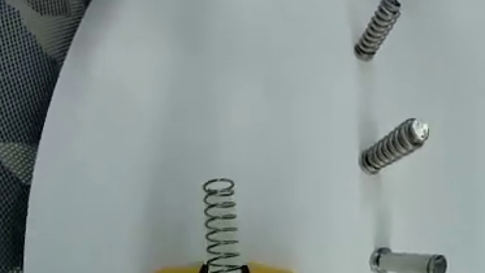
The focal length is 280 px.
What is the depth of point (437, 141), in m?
0.164
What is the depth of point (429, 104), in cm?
17.3
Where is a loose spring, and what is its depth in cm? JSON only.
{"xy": [220, 226], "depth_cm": 15.4}
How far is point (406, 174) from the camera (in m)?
0.158
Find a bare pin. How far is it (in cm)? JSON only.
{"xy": [408, 264], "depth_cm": 10.5}
